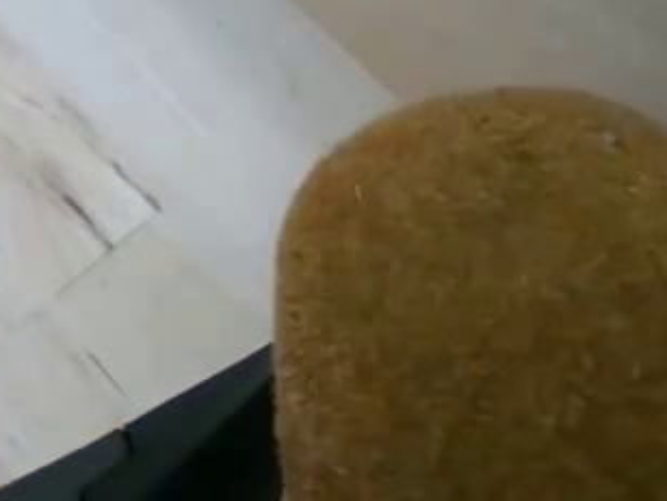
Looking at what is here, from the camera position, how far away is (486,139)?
0.240ft

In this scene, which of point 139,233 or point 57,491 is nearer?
point 57,491

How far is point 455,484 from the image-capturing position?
0.064 metres

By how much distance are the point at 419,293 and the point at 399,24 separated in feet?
0.258

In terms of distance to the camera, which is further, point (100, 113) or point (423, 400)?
point (100, 113)

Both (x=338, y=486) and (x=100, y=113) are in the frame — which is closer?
(x=338, y=486)

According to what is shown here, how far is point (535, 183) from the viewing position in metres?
0.070

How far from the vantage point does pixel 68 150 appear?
13.1 cm

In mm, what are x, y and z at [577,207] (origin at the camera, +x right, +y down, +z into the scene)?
(25, -4, 69)

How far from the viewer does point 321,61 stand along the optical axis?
0.131m

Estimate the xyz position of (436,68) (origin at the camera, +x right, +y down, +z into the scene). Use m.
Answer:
(0.019, -0.033, 0.129)

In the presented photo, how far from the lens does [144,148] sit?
0.425ft

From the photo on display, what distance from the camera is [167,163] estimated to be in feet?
0.420

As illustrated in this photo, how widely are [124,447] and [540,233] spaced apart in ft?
0.153

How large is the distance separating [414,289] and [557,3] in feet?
0.284

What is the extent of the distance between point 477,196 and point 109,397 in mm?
73

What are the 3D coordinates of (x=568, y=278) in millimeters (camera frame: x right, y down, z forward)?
(23, 3, 67)

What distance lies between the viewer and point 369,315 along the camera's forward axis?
70 mm

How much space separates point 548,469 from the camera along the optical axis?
0.205 ft

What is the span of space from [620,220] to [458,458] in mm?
28

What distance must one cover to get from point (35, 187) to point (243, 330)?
0.150 ft
